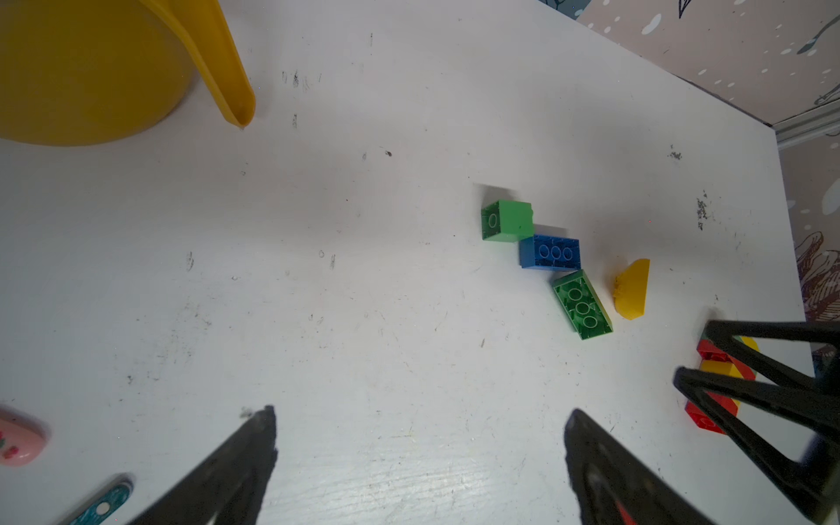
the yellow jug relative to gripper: Left 6.3 inches, up 4.1 inches, forward 4.3 inches.
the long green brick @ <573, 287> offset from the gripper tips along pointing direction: 8.0 inches.
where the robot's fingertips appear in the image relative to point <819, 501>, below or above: Above.
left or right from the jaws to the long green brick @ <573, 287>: Right.
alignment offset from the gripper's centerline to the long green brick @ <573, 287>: Right 6.5 inches, down 3.1 inches.
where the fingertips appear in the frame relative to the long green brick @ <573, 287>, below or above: Below.
